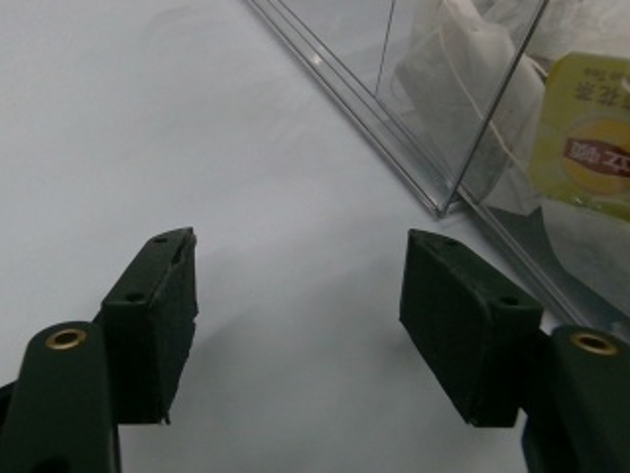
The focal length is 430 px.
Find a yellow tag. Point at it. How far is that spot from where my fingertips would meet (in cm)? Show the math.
Where the fingertips would meet: at (294, 265), depth ≈ 11.4 cm
Yellow tag: at (601, 168), depth ≈ 8.6 cm
Forward = object depth - fingertip depth = 8.6 - 11.4 = -2.8 cm
Right of the fingertips ≈ 6.0 cm
Down from the fingertips ≈ -2.1 cm
Distance = √(forward² + right² + down²) = √((-2.8)² + 6.0² + (-2.1)²) = 6.9 cm
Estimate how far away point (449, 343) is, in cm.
7.6
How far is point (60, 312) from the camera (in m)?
0.122
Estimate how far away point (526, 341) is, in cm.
6.5
